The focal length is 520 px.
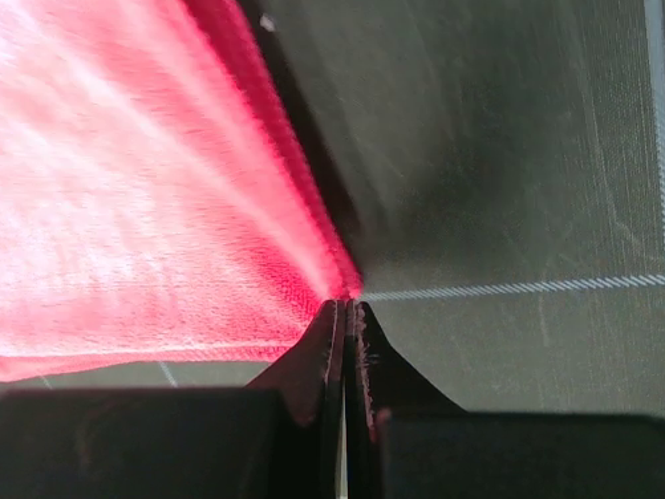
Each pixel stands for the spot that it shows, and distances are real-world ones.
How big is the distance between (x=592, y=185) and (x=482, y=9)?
51mm

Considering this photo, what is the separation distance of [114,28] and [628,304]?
6.43 inches

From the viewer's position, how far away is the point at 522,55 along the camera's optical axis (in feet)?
0.39

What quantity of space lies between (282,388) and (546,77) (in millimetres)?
93

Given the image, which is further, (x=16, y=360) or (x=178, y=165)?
(x=16, y=360)

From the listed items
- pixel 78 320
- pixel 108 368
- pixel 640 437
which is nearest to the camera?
pixel 640 437

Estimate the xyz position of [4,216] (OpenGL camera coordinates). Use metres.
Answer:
(-0.139, 0.014, -0.225)

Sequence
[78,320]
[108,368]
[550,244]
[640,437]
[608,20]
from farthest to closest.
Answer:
[108,368] > [78,320] > [550,244] > [608,20] > [640,437]

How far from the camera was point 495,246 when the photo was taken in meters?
0.15

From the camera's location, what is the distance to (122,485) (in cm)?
3.1

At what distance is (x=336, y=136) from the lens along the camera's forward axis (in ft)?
0.50

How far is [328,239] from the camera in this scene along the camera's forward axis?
0.533 feet

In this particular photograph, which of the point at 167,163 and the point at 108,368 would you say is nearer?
the point at 167,163

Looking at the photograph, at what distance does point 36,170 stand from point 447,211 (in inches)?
6.08

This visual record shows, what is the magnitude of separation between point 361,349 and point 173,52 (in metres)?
0.10

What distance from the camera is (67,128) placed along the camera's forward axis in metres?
0.18

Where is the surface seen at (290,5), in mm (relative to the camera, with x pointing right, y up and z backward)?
(-11, 65, -139)

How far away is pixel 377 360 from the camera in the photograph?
9.7 cm

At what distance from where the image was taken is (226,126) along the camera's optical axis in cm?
15.3

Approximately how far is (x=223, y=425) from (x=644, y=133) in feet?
0.40

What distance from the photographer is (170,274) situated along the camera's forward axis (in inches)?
7.63

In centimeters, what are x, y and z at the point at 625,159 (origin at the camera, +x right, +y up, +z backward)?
(7.0, 2.1, -12.1)

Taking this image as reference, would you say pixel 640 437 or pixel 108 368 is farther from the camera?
pixel 108 368
